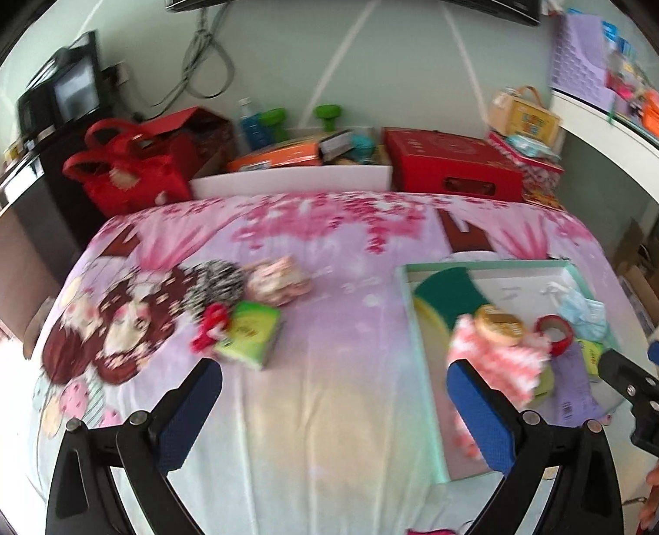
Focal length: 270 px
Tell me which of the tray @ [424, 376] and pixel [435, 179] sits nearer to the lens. the tray @ [424, 376]
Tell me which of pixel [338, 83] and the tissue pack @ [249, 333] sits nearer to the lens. the tissue pack @ [249, 333]
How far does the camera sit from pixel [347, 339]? 0.263 meters
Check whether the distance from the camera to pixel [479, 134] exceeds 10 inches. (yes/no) yes
